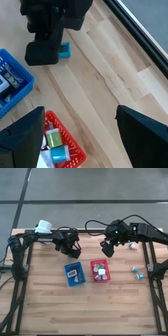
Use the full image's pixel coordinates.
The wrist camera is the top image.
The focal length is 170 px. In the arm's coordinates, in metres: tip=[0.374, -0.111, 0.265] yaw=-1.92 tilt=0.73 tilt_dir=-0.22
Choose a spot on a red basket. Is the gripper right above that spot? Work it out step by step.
Red basket: pixel (69, 149)
Spot straight below the gripper: (87, 141)
Gap right in the image ≈ -0.037 m
Gap up in the image ≈ -0.017 m
Image right, in the arm's axes = (cos(yaw), sin(yaw)) = (cos(-1.92), sin(-1.92)) = (-0.342, -0.940)
Image up, in the arm's axes = (-sin(yaw), cos(yaw)) = (0.940, -0.342)
Move = gap right × image right + gap up × image up = -0.037 × (-0.342, -0.940) + (-0.017) × (0.940, -0.342) = (-0.003, 0.041) m
Target = tip + move = (0.374, -0.111) + (-0.003, 0.041) = (0.371, -0.070) m
Distance to move = √((-0.003)² + 0.041²) = 0.041 m
Lined up (within 0.02 m)? 0.041 ≥ 0.02, so no
